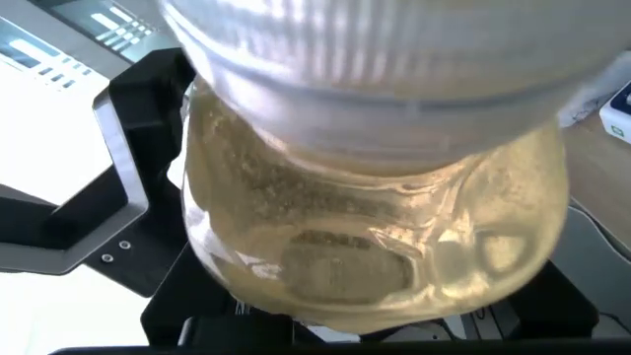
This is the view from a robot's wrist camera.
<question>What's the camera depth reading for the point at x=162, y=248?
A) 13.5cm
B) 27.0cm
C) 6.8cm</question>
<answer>B</answer>
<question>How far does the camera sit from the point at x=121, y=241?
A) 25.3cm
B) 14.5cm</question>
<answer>A</answer>
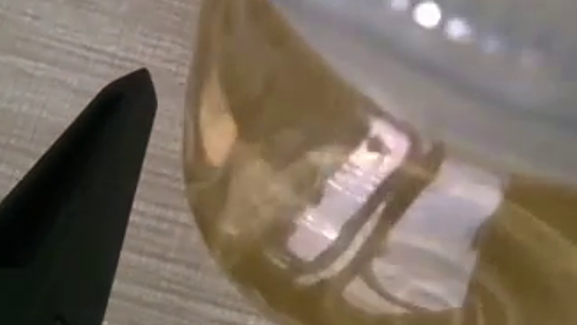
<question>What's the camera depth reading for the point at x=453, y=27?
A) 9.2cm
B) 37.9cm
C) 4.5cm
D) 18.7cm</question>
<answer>D</answer>
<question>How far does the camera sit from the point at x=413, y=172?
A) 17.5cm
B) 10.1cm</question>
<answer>A</answer>
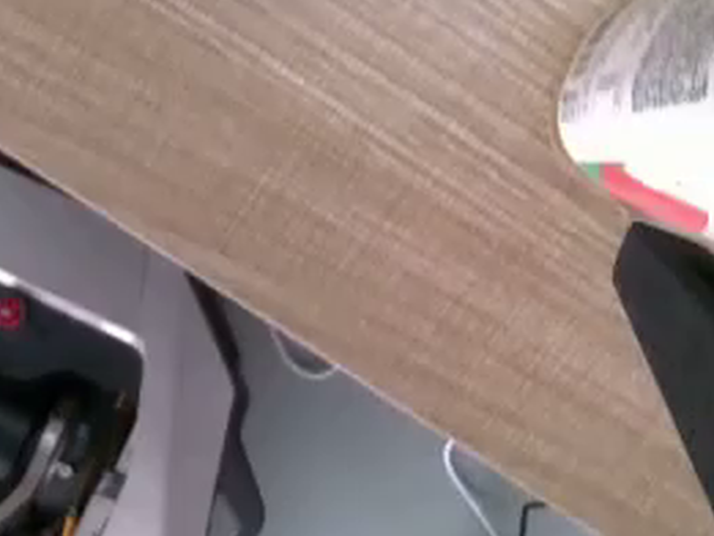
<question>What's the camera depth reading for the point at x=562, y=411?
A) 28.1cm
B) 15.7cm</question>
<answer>A</answer>
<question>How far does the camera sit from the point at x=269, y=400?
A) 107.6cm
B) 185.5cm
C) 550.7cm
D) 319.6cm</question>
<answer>A</answer>
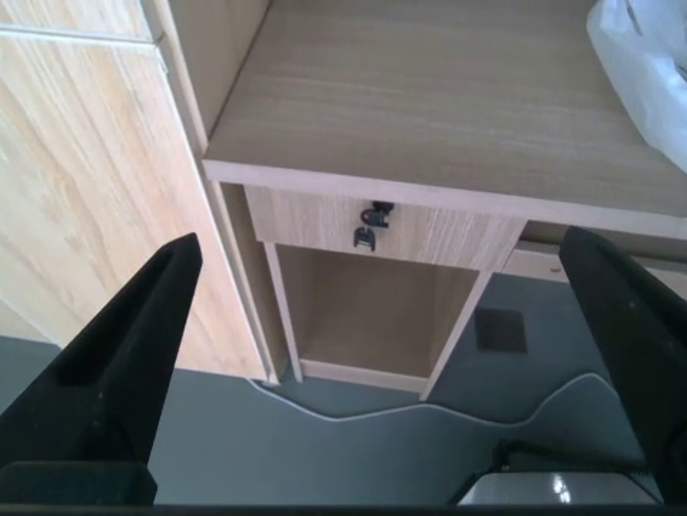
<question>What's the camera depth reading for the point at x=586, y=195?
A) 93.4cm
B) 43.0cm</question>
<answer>B</answer>
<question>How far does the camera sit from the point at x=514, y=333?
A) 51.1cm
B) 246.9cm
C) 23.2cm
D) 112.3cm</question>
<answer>D</answer>
